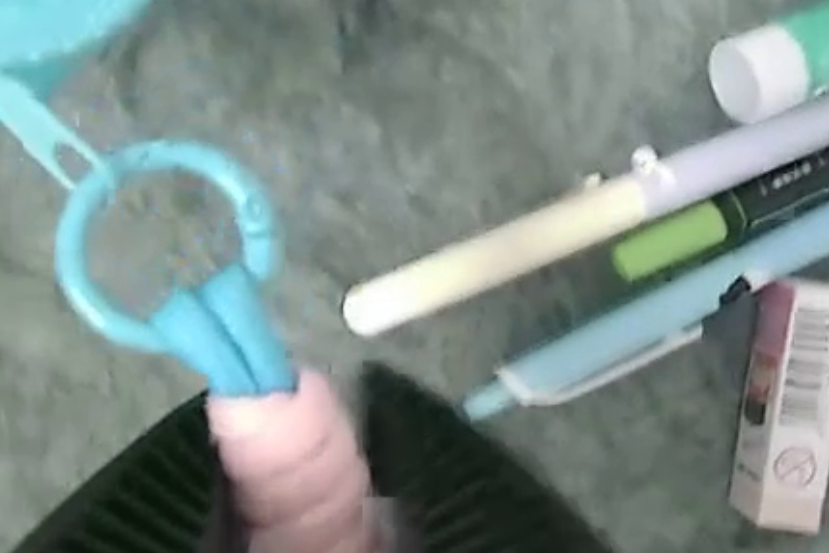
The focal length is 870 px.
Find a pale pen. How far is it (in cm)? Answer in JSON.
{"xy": [614, 222], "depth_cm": 20.0}
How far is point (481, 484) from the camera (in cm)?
10.5
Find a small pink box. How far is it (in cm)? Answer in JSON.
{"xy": [791, 401], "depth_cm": 20.2}
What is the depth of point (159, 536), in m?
0.09
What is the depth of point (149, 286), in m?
0.20
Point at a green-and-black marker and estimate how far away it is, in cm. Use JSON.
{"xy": [768, 197], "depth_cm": 20.2}
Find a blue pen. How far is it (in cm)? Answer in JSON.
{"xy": [710, 297], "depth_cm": 20.3}
